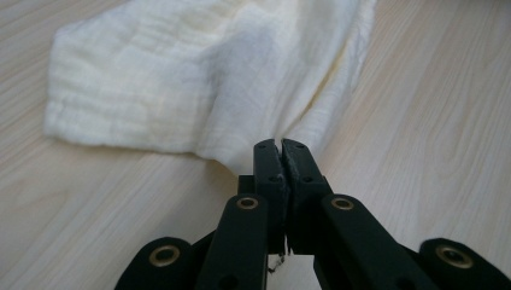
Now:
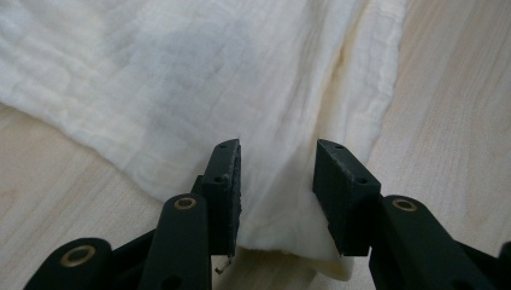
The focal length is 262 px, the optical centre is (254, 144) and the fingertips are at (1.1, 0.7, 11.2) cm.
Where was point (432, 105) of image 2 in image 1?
[396, 137]
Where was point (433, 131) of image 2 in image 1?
[396, 157]
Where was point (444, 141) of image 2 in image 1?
[404, 165]
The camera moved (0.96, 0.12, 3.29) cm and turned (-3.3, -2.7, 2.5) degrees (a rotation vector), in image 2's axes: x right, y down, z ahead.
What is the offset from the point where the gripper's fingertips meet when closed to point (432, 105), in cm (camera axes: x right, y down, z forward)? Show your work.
Same point in image 1: (396, 137)
Lens distortion: small
Corrected for the turn = (396, 137) rotated by (3.3, 2.7, -2.5) degrees = (412, 115)
Disparity in x = 412 - 432 = -20 px
Pixels from centre = 412 - 254 = 158 px
Depth = (focal length × move right - pixels from centre × move ahead) / disparity = (262 × 0.96 - 158 × 3.29) / (-20) = (251.52 - 519.82) / (-20) = -268.3 / (-20) = 13.4 cm
Right of the camera = (x - centre x) × depth / focal length = (432 - 254) × 13.4 / 262 = 9.1 cm
Down from the camera = (y - centre y) × depth / focal length = (105 - 144) × 13.4 / 262 = -2.0 cm
Offset = (right, down, depth) - fingertips = (9.1, -2.0, 13.4) - (1.1, 0.7, 11.2) = (8.0, -2.7, 2.2) cm
Would closing now pinch that exact spot? no
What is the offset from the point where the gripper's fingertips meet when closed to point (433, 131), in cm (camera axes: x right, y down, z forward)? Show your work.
Same point in image 1: (396, 157)
Lens distortion: small
Corrected for the turn = (396, 157) rotated by (3.3, 2.7, -2.5) degrees = (412, 135)
Disparity in x = 412 - 433 = -21 px
Pixels from centre = 412 - 254 = 158 px
Depth = (focal length × move right - pixels from centre × move ahead) / disparity = (262 × 0.96 - 158 × 3.29) / (-21) = (251.52 - 519.82) / (-21) = -268.3 / (-21) = 12.8 cm
Right of the camera = (x - centre x) × depth / focal length = (433 - 254) × 12.8 / 262 = 8.7 cm
Down from the camera = (y - centre y) × depth / focal length = (131 - 144) × 12.8 / 262 = -0.6 cm
Offset = (right, down, depth) - fingertips = (8.7, -0.6, 12.8) - (1.1, 0.7, 11.2) = (7.6, -1.3, 1.6) cm
Would closing now pinch that exact spot? no
